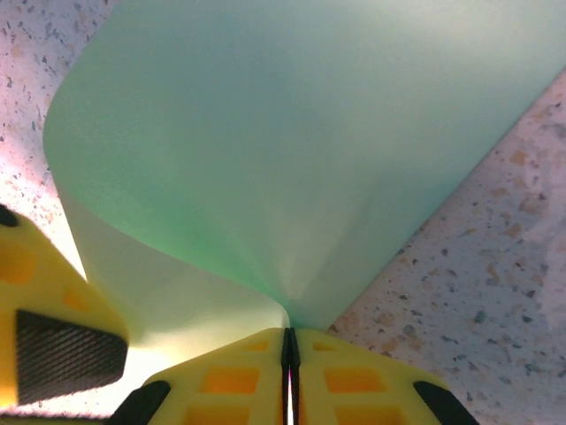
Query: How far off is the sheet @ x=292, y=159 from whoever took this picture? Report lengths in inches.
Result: 3.4
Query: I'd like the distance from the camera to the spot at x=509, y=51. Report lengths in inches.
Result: 2.5
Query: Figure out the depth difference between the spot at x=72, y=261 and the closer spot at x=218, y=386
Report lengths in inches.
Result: 2.3
